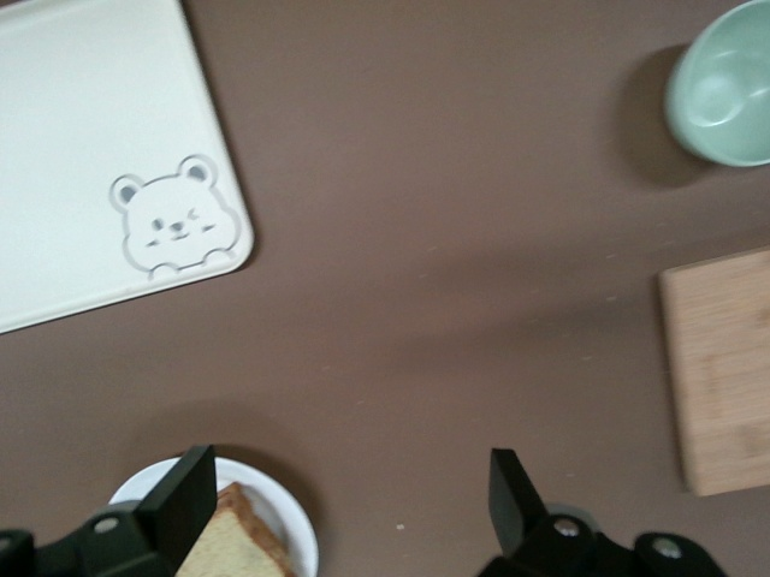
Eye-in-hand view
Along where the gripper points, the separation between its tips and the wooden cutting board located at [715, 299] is twenty-seven centimetres.
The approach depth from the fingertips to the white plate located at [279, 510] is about twenty-nine centimetres.
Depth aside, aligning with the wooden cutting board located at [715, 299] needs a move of thirty-two centimetres to the right and two centimetres up.
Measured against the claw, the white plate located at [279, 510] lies left.
